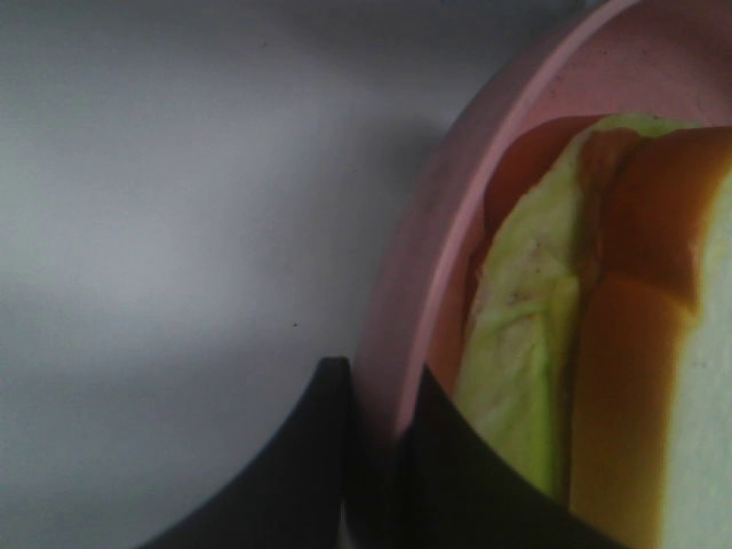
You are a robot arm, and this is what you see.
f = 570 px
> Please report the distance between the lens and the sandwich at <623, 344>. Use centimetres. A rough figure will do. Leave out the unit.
12
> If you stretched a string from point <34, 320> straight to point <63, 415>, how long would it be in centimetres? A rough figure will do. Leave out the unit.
3
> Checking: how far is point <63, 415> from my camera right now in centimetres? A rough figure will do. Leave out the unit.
19
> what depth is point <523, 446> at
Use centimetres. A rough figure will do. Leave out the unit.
12
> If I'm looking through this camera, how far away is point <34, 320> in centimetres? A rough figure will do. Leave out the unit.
18
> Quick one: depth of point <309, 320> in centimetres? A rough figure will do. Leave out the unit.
24
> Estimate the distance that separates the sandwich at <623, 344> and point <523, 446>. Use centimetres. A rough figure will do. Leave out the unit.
3
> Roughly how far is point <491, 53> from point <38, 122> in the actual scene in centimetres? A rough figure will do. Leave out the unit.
20
